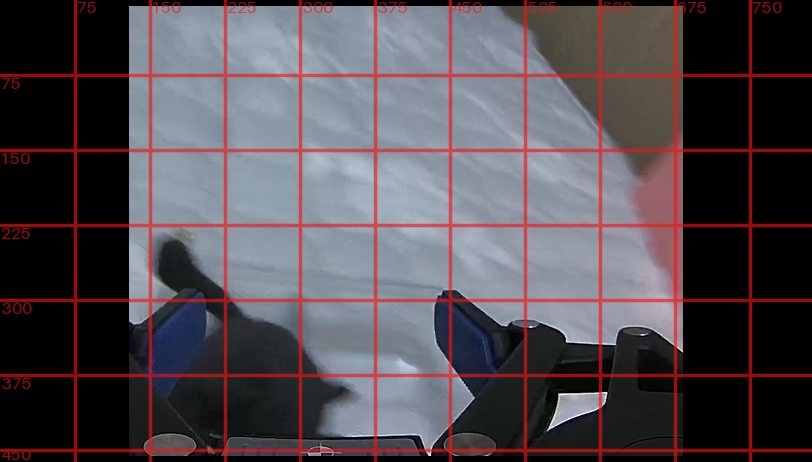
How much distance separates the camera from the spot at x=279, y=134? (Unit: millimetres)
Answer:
435 mm
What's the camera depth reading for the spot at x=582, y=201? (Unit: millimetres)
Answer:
637 mm
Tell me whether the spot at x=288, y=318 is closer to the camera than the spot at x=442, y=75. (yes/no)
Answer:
yes
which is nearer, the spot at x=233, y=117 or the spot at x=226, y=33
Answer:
the spot at x=233, y=117
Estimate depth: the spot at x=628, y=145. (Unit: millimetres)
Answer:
882 mm
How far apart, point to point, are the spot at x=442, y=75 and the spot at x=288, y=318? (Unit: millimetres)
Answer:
484 mm
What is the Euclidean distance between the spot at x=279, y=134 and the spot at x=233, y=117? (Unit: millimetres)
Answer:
43 mm
